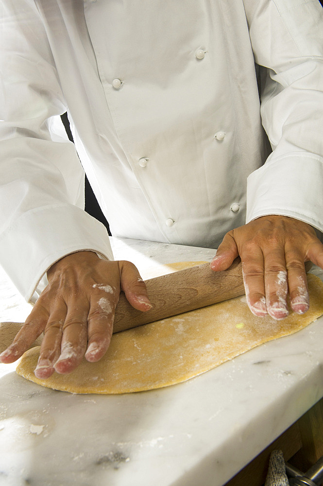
Input: How far does the point at (313,65) lie from the point of view of this shot? In inches, please. Round it. Say it as you would aloud.
Output: thirty inches
Input: How far from the camera would you say the wooden rolling pin at pixel (181,294) is? In inches, please. Round it. Say it as you would aloud.
Output: twenty-six inches
Input: how far is the wooden rolling pin at pixel (181,294) from the point at (313,65) in real life
In inches, please. Round it. Say it as you would aloud.
Output: sixteen inches
Input: What distance separates the point at (27,364) from the camera? In inches, please. Round it. Say it as you would aloud.
Output: twenty-four inches
Input: Depth to the point at (102,92), please. In inches, please. Round it. Say it as you would aloud.
Output: thirty-four inches
Input: Depth of the point at (201,354) from the viewer? In inches, please. Round it. Say it as you would aloud.
Output: twenty-two inches
